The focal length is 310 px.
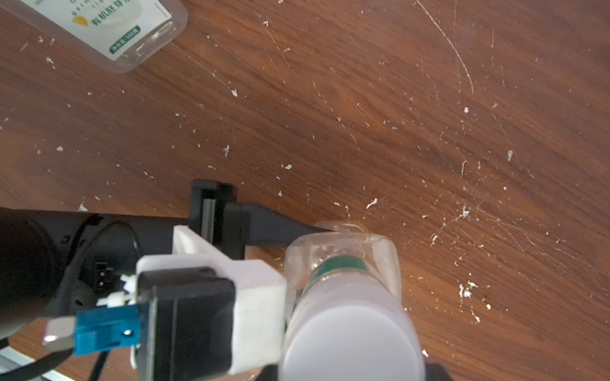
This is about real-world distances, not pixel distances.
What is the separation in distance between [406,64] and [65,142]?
1.050ft

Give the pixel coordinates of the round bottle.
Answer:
[341,256]

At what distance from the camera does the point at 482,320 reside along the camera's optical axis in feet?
0.916

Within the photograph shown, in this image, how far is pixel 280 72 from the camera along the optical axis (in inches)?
11.92

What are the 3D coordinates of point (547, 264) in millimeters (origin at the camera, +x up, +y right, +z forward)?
(-68, 236, 277)

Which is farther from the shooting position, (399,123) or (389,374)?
(399,123)

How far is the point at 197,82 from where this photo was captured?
0.306m

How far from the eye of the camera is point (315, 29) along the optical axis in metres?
0.304

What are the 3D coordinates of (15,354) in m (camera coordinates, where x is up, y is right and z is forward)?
(-0.136, -0.254, 0.304)

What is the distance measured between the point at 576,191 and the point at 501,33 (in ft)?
0.539

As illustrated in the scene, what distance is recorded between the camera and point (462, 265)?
28.3 cm

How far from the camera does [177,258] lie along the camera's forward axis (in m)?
0.130

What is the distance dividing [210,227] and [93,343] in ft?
0.268

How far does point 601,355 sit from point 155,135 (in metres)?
0.469

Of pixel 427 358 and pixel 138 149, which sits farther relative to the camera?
pixel 138 149

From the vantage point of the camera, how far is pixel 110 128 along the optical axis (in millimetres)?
307

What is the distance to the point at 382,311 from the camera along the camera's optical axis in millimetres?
75

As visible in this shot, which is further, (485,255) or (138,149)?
(138,149)
